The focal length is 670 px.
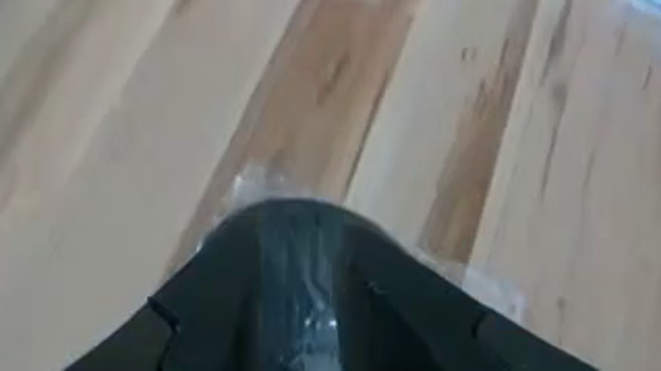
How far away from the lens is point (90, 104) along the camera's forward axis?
8.97 inches

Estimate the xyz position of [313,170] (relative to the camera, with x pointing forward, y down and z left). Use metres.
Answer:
(0.231, -0.005, 0.006)

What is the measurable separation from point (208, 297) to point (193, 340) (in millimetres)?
10

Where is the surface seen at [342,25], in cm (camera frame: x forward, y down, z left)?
(26.0, -6.2, -0.4)

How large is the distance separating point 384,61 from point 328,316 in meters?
0.10

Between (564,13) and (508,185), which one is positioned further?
(564,13)

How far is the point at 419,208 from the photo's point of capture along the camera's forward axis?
0.759ft

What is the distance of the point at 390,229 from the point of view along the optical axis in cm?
22.7

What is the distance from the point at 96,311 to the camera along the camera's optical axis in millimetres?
198

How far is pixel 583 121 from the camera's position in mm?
257

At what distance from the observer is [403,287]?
0.269ft

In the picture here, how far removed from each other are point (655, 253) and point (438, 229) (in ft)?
0.24

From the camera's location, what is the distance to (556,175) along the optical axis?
0.806ft

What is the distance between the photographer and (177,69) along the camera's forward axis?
24.0cm

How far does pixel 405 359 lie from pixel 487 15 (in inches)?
8.76

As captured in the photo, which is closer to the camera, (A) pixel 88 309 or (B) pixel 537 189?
(A) pixel 88 309

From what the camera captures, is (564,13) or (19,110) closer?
(19,110)
